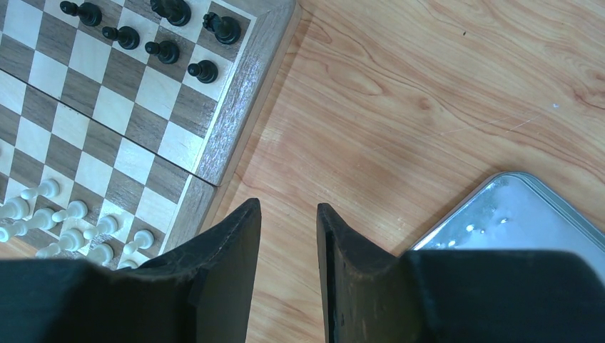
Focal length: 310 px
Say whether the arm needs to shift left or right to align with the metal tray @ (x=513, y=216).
right

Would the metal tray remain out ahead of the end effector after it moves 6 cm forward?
No

